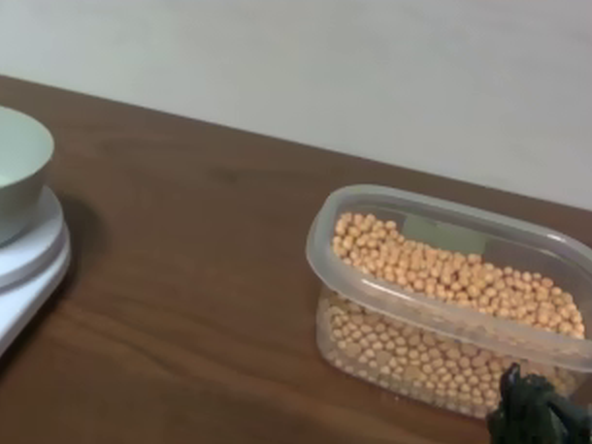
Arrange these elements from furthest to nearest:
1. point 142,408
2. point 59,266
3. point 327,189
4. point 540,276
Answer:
point 327,189 > point 540,276 > point 59,266 > point 142,408

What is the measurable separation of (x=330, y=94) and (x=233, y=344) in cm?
32.5

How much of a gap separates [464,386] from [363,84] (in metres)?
0.336

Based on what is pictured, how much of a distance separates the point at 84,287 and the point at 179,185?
155 millimetres

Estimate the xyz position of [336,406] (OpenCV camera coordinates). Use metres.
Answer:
(0.019, 0.093, 0.329)

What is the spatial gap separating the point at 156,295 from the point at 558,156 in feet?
1.344

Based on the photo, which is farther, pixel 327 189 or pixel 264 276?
pixel 327 189

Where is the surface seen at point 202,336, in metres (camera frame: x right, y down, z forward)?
(-0.053, 0.064, 0.351)

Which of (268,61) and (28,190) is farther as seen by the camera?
(268,61)

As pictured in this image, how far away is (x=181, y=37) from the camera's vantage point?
59.4 centimetres

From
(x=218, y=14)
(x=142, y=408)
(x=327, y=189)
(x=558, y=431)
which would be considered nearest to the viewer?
(x=558, y=431)

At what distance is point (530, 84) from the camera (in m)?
0.588

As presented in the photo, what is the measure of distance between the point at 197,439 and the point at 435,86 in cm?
41.3

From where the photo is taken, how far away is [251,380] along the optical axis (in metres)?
0.331

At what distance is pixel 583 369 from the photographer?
1.007ft

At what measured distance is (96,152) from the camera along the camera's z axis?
51.7 centimetres

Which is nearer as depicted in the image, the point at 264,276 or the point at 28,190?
the point at 28,190

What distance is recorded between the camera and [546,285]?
0.381 meters

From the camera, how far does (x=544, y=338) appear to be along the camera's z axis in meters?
0.307

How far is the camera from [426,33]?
57.5 cm

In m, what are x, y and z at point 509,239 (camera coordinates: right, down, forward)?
(0.122, 0.010, 0.400)

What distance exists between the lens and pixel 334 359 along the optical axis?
1.161 ft

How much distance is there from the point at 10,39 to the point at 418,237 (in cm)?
46.9
